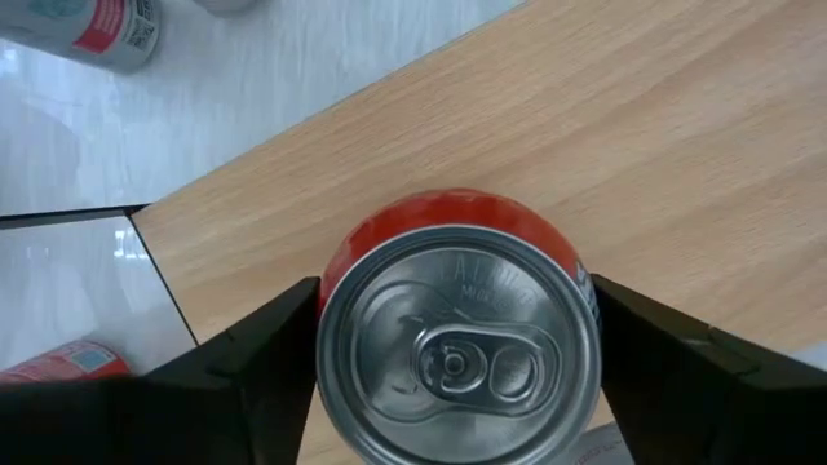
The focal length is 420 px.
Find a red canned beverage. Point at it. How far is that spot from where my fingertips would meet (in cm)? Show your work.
Where the fingertips would meet: pixel (454, 304), depth ~ 10.9 cm
Red canned beverage: pixel (458, 346), depth ~ 7.9 cm
Ahead = object depth - fingertip depth = 7.9 - 10.9 = -3.0 cm
Right of the fingertips ~ -0.2 cm
Down from the fingertips ~ 0.3 cm
Straight-line distance = sqrt(ahead**2 + right**2 + down**2) = sqrt((-3.0)**2 + (-0.2)**2 + 0.3**2) = 3.0 cm
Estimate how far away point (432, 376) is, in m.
0.080
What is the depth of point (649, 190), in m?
0.189
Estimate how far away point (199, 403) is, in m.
0.053
